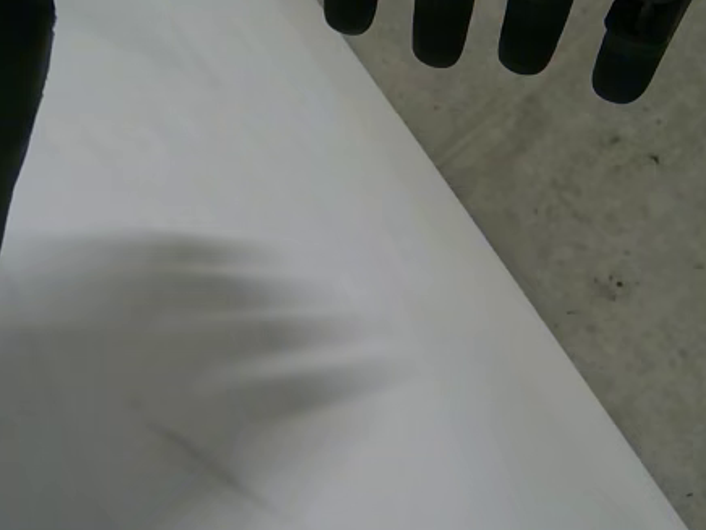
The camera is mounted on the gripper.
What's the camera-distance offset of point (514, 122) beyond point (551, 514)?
From the viewpoint, point (514, 122) is farther than point (551, 514) by approximately 32.2cm.

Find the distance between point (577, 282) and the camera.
Looking through the camera, point (577, 282) is about 62.4cm away.

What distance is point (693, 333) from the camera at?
Relative to the camera, point (693, 333) sits at a depth of 57.4cm.

